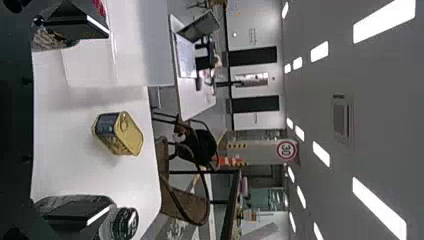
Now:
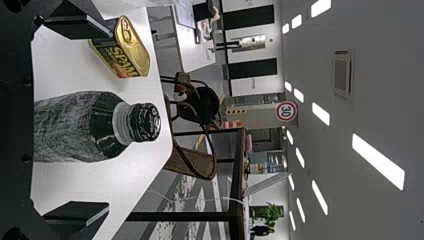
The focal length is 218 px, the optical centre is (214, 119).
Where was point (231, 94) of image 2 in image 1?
[233, 128]
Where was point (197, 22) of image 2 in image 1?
[199, 71]
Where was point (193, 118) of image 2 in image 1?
[191, 158]
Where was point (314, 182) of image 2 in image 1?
[316, 224]
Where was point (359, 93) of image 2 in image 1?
[357, 137]
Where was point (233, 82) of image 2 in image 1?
[236, 116]
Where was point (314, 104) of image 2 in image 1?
[315, 143]
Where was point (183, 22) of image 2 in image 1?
[185, 75]
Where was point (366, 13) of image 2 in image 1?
[361, 63]
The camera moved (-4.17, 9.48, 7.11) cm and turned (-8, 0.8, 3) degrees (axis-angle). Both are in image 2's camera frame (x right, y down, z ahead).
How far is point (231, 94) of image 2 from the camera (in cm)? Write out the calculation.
In image 1: (233, 128)
Lens distortion: small
Corrected for the turn = (233, 128) rotated by (8, -0.8, -3) degrees = (230, 97)
Disparity in y = 97 − 94 = 3 px, too small to triangulate
Depth ≈ 830.7 cm
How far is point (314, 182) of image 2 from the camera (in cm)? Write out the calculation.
In image 1: (316, 224)
Lens distortion: small
Corrected for the turn = (316, 224) rotated by (8, -0.8, -3) degrees = (311, 183)
Disparity in x = 311 − 314 = -3 px, too small to triangulate
Depth ≈ 569.6 cm
